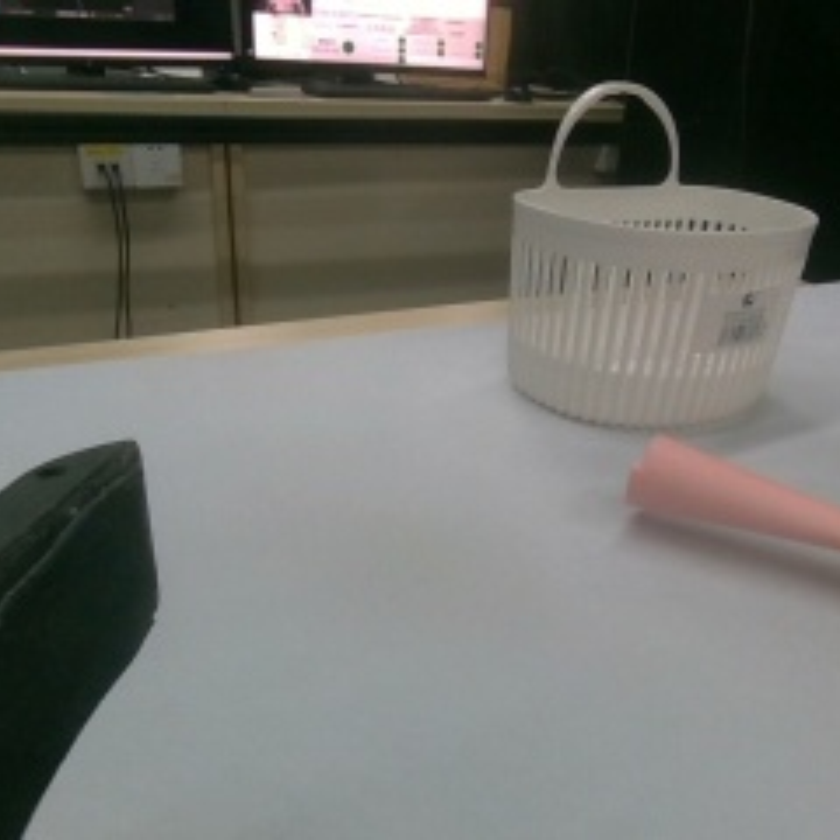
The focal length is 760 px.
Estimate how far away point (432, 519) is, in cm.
29.8
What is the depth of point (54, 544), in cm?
6.9
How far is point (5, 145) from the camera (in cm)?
123.0
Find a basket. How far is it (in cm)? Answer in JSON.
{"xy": [659, 267], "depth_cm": 33.6}
